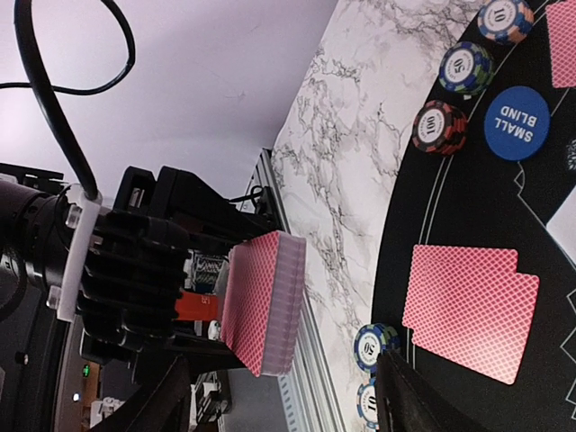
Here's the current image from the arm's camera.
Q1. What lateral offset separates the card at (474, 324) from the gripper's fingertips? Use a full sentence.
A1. With respect to the gripper tips, the lateral displacement of the card at (474, 324) is 11.9 centimeters right.

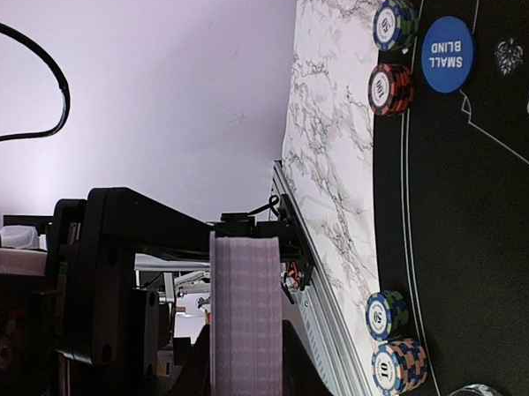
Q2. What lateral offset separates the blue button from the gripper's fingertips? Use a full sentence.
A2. With respect to the gripper tips, the lateral displacement of the blue button is 12.2 centimeters right.

